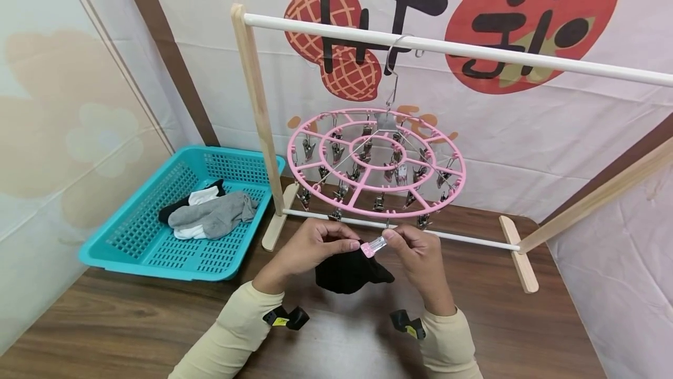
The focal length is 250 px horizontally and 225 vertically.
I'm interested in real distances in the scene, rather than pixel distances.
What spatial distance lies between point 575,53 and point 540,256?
1.619 ft

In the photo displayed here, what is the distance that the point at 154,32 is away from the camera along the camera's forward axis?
454 mm

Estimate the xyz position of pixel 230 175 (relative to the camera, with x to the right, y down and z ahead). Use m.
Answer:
(-0.321, -0.039, 0.685)

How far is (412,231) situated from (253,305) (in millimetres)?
232

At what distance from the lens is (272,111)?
553mm

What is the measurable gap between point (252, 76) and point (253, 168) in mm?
374

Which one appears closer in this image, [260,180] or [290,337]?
[290,337]

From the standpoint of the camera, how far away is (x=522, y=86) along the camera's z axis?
0.47 meters

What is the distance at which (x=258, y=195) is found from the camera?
25.35 inches

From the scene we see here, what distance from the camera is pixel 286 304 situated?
50.0cm

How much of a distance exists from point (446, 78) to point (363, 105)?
16.2 cm

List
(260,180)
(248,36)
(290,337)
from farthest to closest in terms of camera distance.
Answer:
1. (260,180)
2. (290,337)
3. (248,36)

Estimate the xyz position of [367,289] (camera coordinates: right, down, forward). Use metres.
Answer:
(0.040, 0.233, 0.528)

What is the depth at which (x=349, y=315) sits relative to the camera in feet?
1.60

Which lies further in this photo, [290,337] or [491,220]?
[491,220]

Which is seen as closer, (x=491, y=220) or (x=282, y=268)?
(x=282, y=268)

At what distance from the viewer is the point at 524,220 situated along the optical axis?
2.251ft

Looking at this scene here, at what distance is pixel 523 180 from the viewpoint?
620mm

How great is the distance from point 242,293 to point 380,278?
0.605 ft

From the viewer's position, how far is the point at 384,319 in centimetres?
48.7

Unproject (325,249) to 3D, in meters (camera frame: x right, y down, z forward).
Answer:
(-0.031, 0.091, 0.343)

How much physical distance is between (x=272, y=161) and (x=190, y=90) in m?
0.29

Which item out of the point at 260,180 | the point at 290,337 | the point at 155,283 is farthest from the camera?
the point at 260,180
